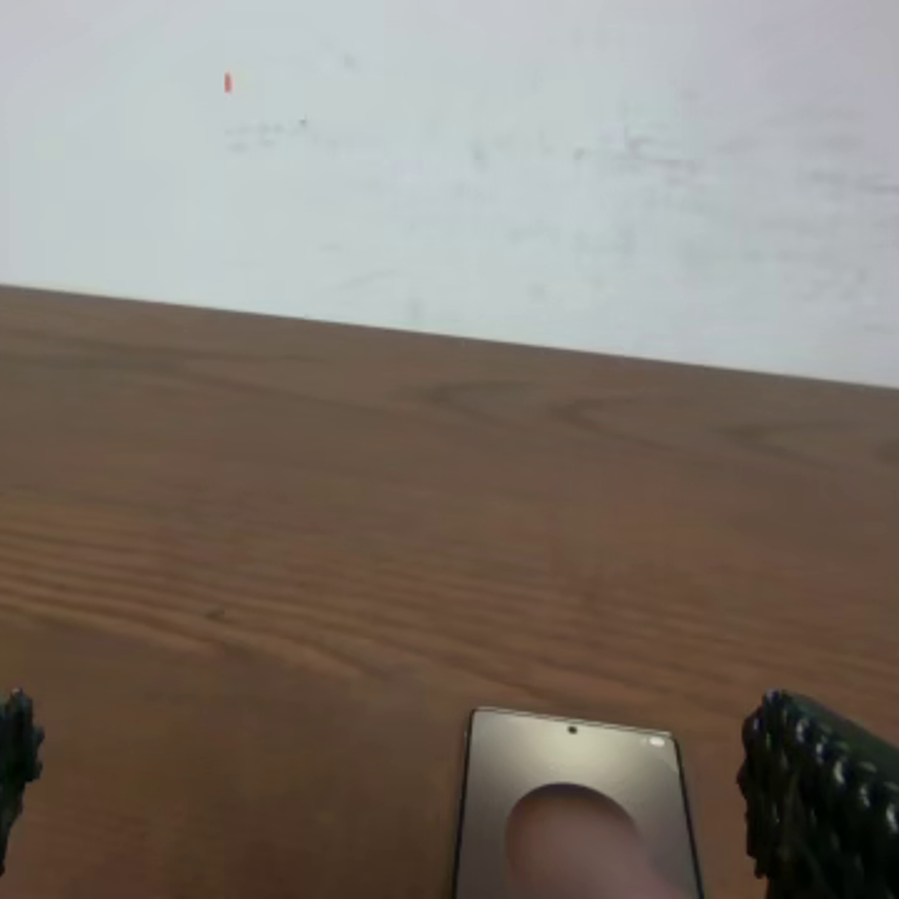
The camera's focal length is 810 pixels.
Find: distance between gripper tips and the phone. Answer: 21 cm
